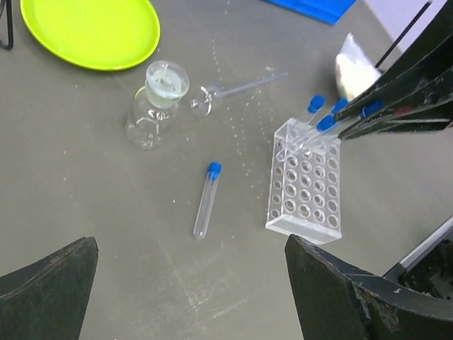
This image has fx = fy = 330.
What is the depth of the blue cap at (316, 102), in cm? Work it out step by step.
Physical size ≈ 1.9 cm
Opposite edges: (308, 111), (322, 97)
Apparent size = √((322 − 308)² + (111 − 97)²) = 20 px
Depth = focal length × physical size ÷ apparent size = 330 × 1.9 ÷ 20 = 31.4 cm
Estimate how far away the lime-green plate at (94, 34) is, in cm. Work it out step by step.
Physical size ≈ 13.9 cm
Opposite edges: (33, 35), (159, 35)
Apparent size = 159 − 33 = 126 px
Depth = focal length × physical size ÷ apparent size = 330 × 13.9 ÷ 126 = 36.4 cm
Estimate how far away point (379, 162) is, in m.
0.472
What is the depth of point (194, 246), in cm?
33.1
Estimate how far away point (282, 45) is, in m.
0.489
